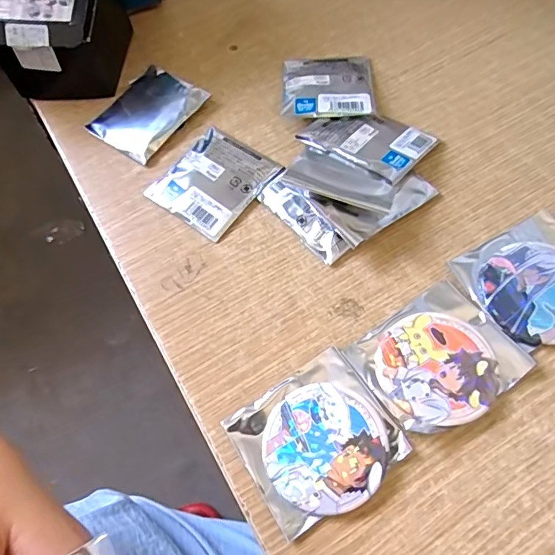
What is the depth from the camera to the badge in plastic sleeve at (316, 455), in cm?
24.9
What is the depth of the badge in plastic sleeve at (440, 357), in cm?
26.3
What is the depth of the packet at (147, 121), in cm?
36.8
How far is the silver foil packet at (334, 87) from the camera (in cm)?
36.1
